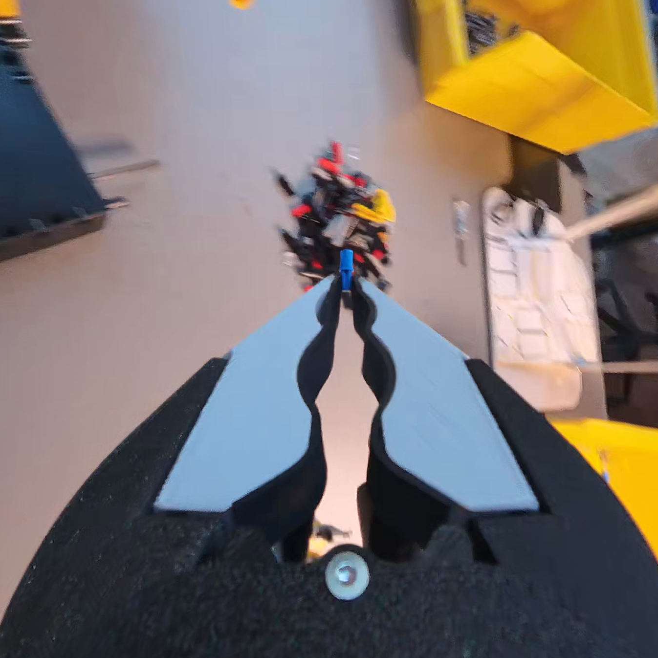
[request] For the surface at (618, 385) and the surface at (182, 349), how much farther from the camera is the first?
[reply] 1764mm
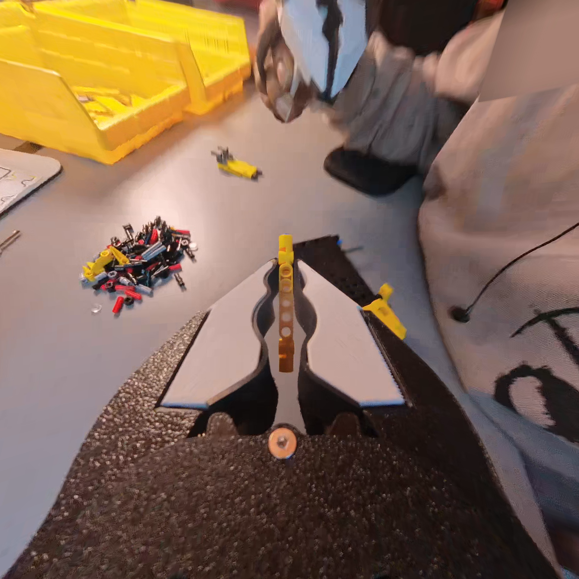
[request] For the surface at (400, 221) and the surface at (291, 256), how much farther from the camera is the first?
[reply] 215mm
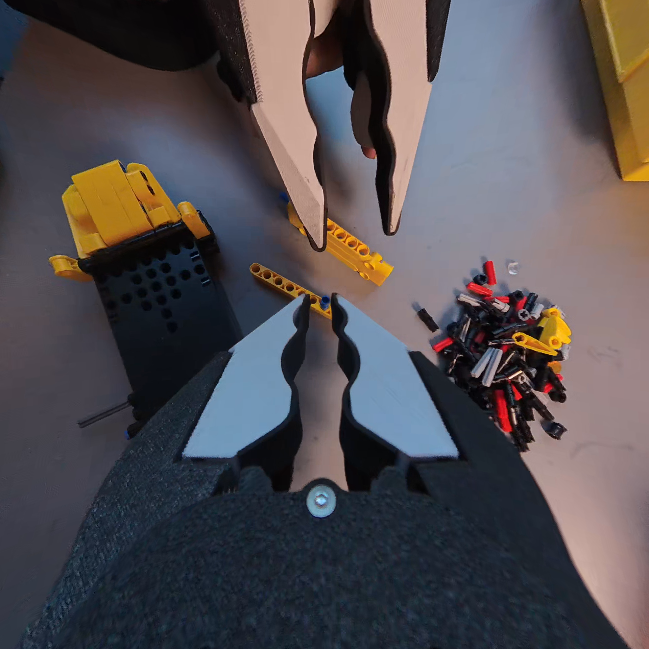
[request] For the small blue pin seen at (325, 300) and the surface at (298, 343), how much farther from the camera is the first?
[reply] 49mm
